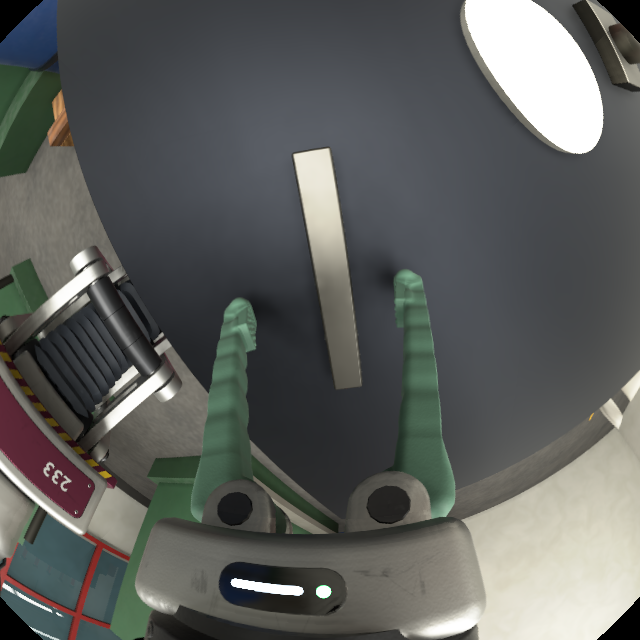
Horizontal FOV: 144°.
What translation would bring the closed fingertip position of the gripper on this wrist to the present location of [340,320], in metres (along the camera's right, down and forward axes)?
(0.013, 0.015, 0.004)

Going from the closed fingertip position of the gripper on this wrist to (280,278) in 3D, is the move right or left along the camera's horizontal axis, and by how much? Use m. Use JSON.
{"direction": "left", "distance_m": 0.030}

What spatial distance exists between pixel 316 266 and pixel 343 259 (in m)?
0.018

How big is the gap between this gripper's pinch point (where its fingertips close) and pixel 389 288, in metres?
0.052

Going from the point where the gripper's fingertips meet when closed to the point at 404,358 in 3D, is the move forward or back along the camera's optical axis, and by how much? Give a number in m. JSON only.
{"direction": "back", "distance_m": 0.075}

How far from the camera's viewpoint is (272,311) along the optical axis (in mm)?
195

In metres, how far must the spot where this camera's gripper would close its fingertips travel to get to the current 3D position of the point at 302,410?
0.129

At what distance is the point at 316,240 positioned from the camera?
0.498 ft

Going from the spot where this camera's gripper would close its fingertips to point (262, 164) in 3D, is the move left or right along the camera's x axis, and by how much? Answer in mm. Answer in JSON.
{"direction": "left", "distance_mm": 40}

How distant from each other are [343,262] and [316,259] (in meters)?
0.017

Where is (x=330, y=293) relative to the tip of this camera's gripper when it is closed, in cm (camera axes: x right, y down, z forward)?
(0.5, -0.3, -0.5)

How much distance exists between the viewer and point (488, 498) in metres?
2.247

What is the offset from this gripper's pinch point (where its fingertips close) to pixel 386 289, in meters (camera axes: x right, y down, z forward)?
(0.048, -0.008, 0.012)

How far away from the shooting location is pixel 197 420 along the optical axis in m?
1.425

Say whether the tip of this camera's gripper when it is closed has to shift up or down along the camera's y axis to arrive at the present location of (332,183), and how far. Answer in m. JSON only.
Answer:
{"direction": "up", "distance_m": 0.066}

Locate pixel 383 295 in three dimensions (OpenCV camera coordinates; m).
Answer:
(0.048, -0.018, 0.187)

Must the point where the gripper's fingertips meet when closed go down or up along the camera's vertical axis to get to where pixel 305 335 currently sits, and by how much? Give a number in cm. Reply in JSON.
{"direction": "down", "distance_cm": 2.7}

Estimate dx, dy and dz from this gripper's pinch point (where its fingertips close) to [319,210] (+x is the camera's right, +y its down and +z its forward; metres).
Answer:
(-0.002, -0.051, -0.030)

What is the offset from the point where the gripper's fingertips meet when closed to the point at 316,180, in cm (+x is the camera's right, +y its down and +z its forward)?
(-0.4, -6.8, -3.8)

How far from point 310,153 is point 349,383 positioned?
0.559ft
